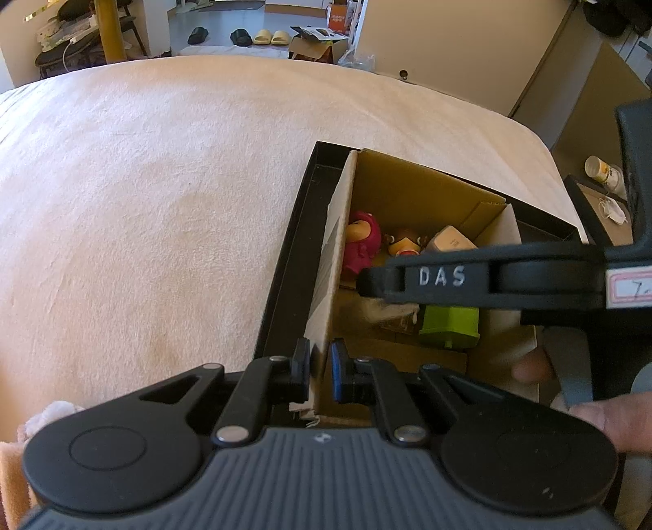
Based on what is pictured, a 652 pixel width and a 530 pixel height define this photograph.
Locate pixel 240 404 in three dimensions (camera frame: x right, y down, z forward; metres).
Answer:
(-0.021, 0.034, 0.071)

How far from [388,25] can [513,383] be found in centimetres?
148.7

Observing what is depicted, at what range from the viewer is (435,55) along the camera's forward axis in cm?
111.5

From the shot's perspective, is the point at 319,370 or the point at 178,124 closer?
the point at 319,370

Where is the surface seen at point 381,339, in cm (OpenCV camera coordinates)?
(4.9, 5.6, 24.5)

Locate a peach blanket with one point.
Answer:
(143, 204)

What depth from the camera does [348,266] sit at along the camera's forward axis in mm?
247

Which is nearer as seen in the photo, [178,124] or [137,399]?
[137,399]

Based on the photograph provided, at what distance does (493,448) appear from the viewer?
0.159 ft

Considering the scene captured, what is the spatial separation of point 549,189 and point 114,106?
0.78m

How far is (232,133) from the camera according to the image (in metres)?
0.36

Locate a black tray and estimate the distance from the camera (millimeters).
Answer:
[285,261], 272 millimeters

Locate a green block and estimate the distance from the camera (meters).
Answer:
[448, 326], 0.214 meters

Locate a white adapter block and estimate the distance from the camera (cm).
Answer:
[452, 241], 25.6 cm

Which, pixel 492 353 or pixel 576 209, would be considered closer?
pixel 492 353

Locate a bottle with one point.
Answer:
[605,169]

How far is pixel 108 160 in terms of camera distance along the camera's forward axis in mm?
317

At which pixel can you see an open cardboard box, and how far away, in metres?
(412, 184), 0.240 metres

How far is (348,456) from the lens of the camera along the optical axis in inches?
2.07

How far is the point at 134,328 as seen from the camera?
0.734 ft

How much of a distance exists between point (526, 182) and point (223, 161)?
18.21 inches

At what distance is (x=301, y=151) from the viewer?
358mm

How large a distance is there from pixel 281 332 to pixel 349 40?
5.105ft
